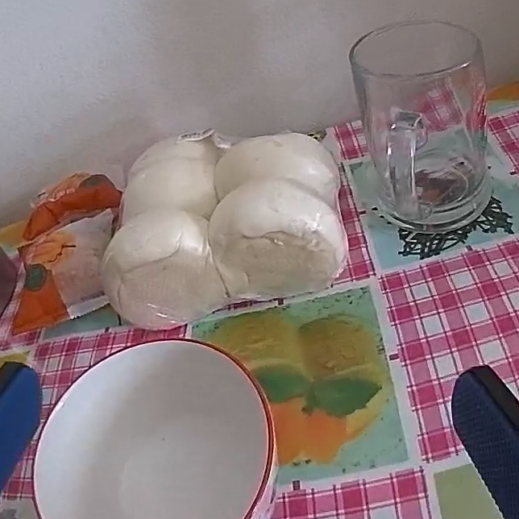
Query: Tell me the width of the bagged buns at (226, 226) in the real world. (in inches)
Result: roughly 2.8 in
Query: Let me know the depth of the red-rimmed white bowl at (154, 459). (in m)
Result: 0.239 m or so.
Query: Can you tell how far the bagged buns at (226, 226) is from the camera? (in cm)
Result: About 26.9 cm.
